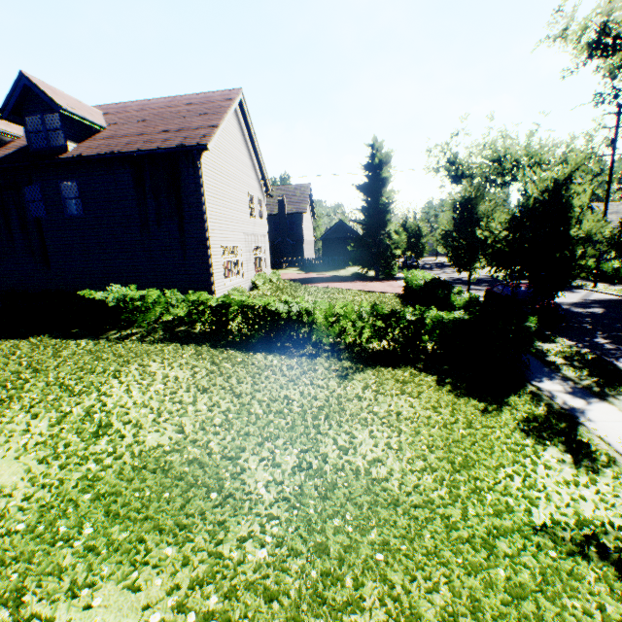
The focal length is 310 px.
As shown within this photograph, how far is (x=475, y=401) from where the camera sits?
7.32 m

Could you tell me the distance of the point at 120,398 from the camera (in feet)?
21.3

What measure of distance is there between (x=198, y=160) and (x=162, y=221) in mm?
3188

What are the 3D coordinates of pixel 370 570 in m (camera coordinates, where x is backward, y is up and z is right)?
(-3.42, -2.86, 0.66)

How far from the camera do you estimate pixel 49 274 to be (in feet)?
51.5

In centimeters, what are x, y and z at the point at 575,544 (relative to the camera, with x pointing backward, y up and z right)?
(-395, -297, 336)

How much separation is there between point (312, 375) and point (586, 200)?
1095cm

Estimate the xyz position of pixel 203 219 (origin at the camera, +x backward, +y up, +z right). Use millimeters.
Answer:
(-13945, 4118, -4815)

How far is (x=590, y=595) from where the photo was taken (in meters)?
3.37

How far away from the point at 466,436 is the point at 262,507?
13.5 feet

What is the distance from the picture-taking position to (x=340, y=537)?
378 cm

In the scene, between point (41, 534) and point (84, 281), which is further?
point (84, 281)

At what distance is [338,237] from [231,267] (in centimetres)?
1906

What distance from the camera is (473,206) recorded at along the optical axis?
1777 cm

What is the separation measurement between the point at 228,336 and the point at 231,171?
34.9ft

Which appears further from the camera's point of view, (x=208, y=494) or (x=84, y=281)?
(x=84, y=281)

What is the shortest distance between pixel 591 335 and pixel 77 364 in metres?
18.1

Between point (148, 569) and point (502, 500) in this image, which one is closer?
point (148, 569)

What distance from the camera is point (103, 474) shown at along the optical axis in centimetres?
450

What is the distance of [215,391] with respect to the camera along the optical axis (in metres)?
7.11

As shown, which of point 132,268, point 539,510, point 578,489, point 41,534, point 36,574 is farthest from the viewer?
point 132,268

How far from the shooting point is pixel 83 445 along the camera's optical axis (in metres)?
5.10

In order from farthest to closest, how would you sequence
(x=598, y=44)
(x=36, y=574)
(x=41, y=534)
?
(x=598, y=44) > (x=41, y=534) > (x=36, y=574)
